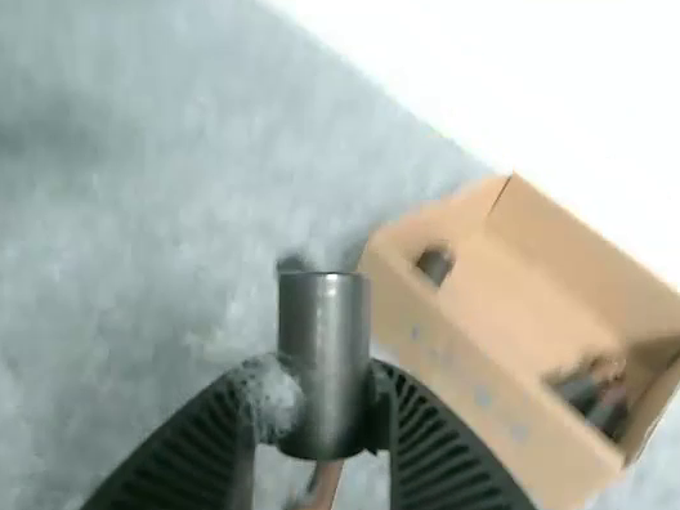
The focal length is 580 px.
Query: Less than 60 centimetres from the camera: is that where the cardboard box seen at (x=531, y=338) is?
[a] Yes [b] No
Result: a
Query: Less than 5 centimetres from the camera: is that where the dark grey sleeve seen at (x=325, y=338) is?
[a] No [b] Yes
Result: a
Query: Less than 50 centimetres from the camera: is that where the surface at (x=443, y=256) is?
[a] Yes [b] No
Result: a
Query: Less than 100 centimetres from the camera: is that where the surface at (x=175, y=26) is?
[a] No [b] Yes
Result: b
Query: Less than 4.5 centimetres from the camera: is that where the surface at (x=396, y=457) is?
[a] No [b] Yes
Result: a
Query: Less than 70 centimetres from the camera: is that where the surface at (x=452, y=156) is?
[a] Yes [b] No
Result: a
